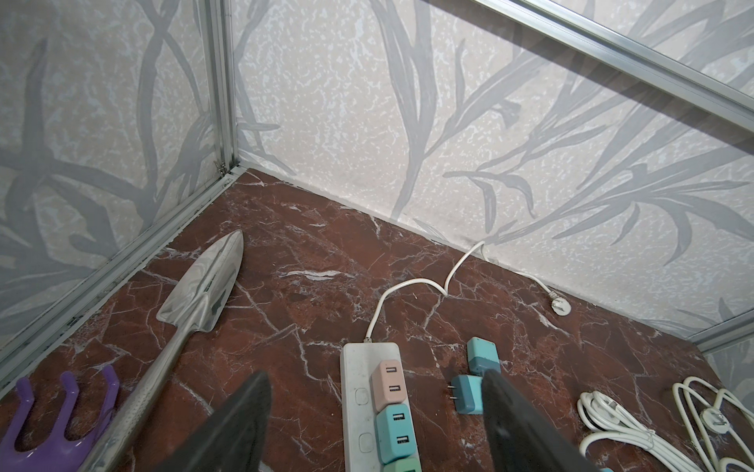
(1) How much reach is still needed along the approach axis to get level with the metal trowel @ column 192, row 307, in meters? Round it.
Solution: Ignoring sideways offset, the metal trowel @ column 192, row 307 is ahead of the fingertips along the tool axis by 0.20 meters.
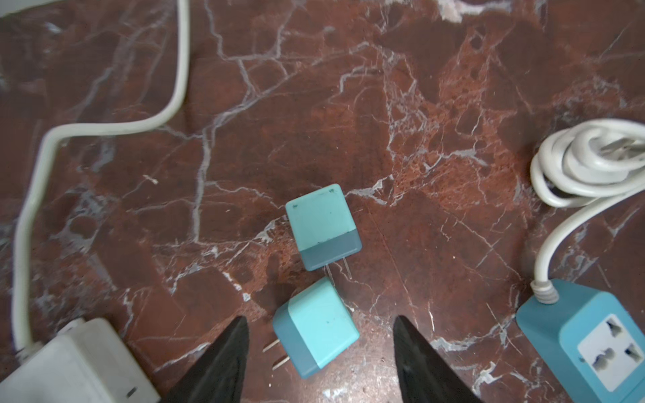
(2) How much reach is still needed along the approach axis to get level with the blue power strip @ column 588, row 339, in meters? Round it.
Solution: Ignoring sideways offset, the blue power strip @ column 588, row 339 is ahead of the fingertips along the tool axis by 0.03 meters.
